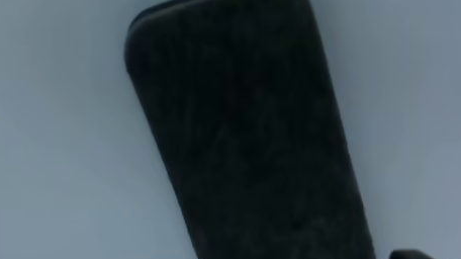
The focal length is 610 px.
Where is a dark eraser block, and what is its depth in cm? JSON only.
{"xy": [225, 60], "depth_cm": 17.1}
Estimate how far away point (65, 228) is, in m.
0.205
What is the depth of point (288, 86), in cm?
17.2
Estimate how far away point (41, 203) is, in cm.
20.2
